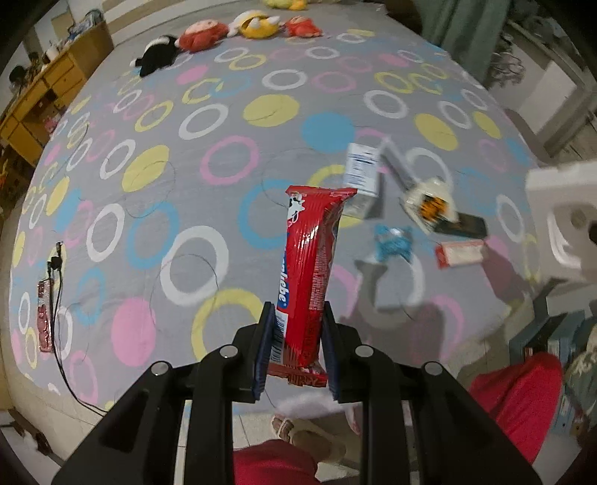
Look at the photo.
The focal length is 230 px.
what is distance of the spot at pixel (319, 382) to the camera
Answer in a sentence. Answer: The camera sees the spot at pixel (319, 382) at a depth of 0.109 metres.
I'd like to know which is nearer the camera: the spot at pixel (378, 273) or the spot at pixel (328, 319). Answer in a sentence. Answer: For the spot at pixel (378, 273) versus the spot at pixel (328, 319), closer to the camera is the spot at pixel (328, 319).
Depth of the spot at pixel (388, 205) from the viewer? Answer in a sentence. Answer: The z-distance from the camera to the spot at pixel (388, 205) is 0.321 metres.
